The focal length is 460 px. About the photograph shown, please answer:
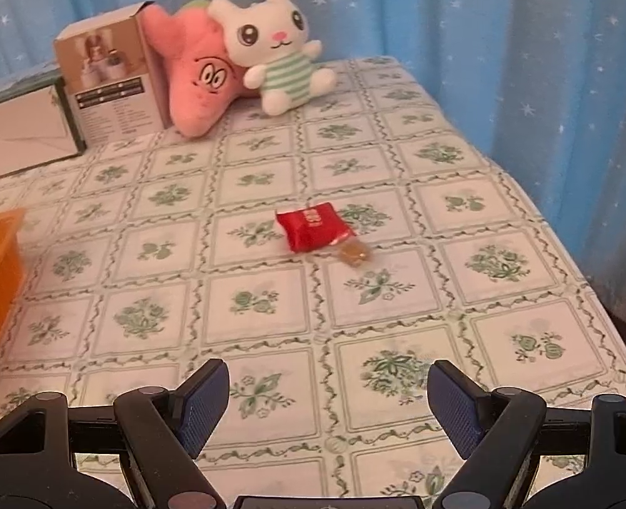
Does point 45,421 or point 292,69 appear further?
point 292,69

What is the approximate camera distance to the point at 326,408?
29.5cm

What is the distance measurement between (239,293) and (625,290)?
115.9cm

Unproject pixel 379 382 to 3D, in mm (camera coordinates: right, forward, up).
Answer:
(45, 305, -86)

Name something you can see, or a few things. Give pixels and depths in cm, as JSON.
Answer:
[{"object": "small brown candy", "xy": [355, 255], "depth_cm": 38.6}, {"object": "red snack packet", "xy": [313, 227], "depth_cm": 40.2}]

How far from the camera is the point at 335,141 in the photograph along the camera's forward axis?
547 millimetres

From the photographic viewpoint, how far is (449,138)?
0.518m

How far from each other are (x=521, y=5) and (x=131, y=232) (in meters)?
0.749

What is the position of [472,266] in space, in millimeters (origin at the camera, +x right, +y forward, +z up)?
(131, 371, -10)

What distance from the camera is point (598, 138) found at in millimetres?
855

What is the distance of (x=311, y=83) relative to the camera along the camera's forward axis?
0.616 m

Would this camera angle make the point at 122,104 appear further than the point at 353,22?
No

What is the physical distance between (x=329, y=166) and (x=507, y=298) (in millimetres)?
249

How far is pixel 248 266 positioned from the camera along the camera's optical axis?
0.407 meters

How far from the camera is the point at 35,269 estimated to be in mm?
449

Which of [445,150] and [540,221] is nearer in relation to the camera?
[540,221]

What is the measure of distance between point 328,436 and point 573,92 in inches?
31.90

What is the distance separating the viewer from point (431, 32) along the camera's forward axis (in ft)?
2.586
